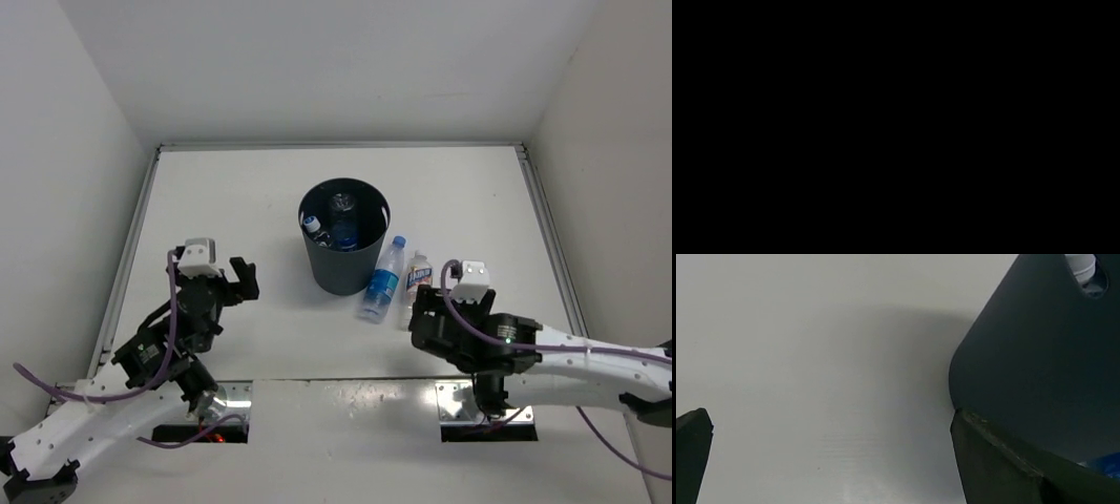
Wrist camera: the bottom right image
How far do I shift left or right to line up with the bin at (1083, 334) (inches)? Return JSON. Positive means right.
=> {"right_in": 5.3}
Is the bottle cap at (1077, 258) on the gripper's right or left side? Return JSON.
=> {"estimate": "right"}
What forward distance along the gripper's axis separates the fingertips from the bin at (1083, 334) (inches)? Return JSON.
=> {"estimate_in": 3.1}
